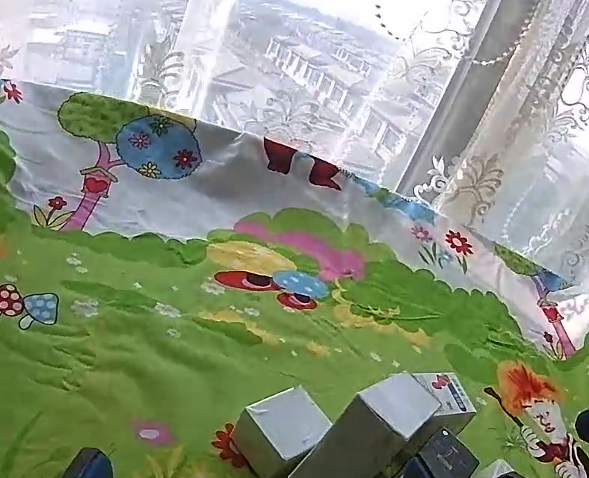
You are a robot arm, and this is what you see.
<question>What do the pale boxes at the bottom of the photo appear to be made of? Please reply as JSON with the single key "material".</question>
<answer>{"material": "cardboard"}</answer>
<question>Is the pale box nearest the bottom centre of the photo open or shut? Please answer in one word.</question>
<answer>Shut</answer>
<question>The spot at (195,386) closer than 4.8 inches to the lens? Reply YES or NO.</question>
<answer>NO.</answer>
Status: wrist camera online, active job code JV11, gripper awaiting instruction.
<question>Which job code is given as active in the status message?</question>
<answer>The active job code is JV11.</answer>
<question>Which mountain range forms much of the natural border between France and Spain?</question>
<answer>The Pyrenees</answer>
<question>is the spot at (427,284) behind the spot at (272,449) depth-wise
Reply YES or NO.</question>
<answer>YES.</answer>
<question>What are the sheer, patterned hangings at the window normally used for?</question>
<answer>Softening daylight and providing privacy</answer>
